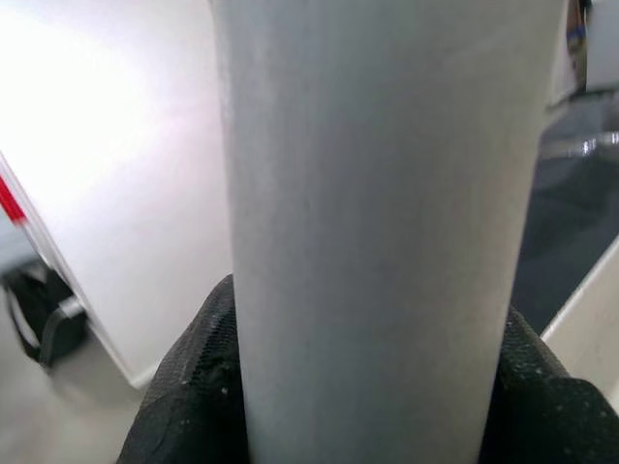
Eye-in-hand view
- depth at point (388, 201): 48 millimetres
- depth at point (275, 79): 48 millimetres
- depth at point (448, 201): 49 millimetres
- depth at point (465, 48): 44 millimetres
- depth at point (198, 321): 69 millimetres
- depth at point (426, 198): 49 millimetres
